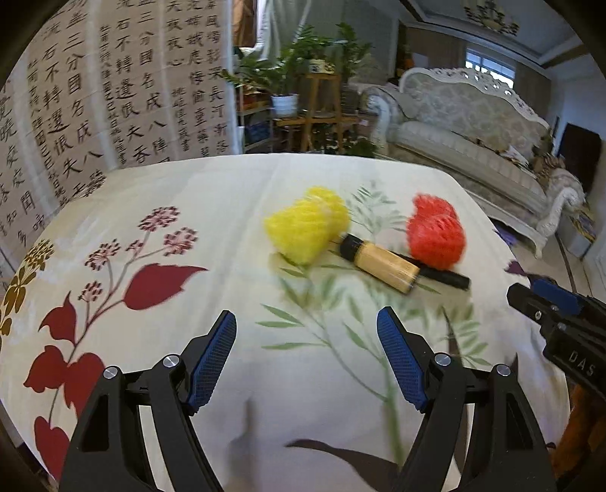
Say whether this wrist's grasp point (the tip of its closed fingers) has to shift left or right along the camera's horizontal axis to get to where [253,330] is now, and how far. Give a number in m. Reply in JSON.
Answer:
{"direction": "left", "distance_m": 0.036}

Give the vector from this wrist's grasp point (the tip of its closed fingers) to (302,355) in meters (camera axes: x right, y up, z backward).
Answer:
(-0.002, -0.032, -0.012)

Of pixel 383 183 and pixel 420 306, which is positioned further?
pixel 383 183

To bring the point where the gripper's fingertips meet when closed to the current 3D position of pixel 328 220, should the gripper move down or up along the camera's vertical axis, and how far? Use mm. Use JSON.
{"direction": "up", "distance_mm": 62}

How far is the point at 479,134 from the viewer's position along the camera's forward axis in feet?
4.606

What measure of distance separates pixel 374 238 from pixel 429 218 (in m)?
0.064

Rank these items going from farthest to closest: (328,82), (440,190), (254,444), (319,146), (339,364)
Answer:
(319,146) > (328,82) > (440,190) > (339,364) > (254,444)

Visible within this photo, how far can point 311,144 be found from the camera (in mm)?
1380

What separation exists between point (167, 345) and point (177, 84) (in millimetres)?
1026

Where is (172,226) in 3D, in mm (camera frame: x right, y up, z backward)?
(-153, 33, -234)

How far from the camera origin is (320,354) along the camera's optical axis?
0.471 feet

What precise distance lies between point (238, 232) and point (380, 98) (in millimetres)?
1699

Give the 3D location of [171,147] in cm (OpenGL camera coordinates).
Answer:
(-58.9, 46.8, -81.0)

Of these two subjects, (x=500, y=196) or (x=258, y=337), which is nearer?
(x=258, y=337)

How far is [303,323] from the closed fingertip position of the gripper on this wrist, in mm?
32

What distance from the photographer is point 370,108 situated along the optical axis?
4.754 feet

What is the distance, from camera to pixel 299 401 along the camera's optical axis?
120 mm

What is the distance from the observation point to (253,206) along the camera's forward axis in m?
0.261

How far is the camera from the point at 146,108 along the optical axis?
61.6cm

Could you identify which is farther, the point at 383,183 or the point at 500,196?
the point at 500,196

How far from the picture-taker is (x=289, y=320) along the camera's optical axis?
0.528 ft

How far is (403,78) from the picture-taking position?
169.0cm

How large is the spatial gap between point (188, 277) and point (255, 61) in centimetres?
137.3

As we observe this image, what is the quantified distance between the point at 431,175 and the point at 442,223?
24.4cm

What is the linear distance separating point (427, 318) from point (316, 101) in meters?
1.412

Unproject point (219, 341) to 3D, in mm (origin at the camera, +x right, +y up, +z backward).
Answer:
(-37, -37, -90)

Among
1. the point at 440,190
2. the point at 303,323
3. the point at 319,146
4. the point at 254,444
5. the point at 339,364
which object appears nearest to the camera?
the point at 254,444
